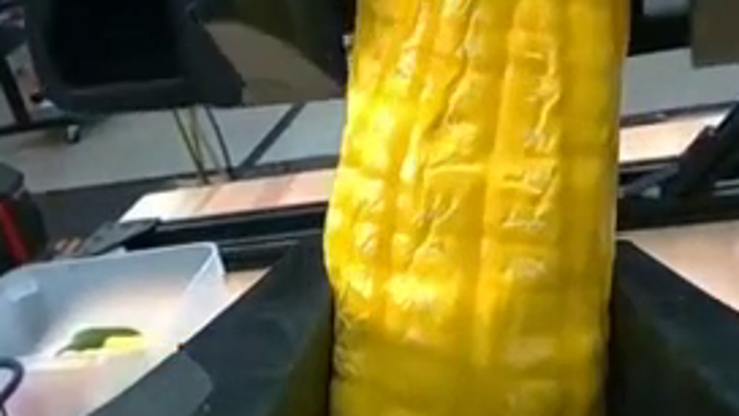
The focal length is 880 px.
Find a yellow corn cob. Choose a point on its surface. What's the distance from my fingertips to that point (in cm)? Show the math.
Where the fingertips would meet: at (461, 276), depth ~ 11.0 cm
Yellow corn cob: at (471, 199), depth ~ 8.3 cm
Forward = object depth - fingertip depth = 8.3 - 11.0 = -2.7 cm
Right of the fingertips ~ -0.1 cm
Down from the fingertips ~ -1.2 cm
Straight-line distance = sqrt(forward**2 + right**2 + down**2) = sqrt((-2.7)**2 + (-0.1)**2 + (-1.2)**2) = 3.0 cm
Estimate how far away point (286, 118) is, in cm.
378.6
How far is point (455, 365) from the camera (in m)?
0.082
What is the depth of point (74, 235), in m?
3.129
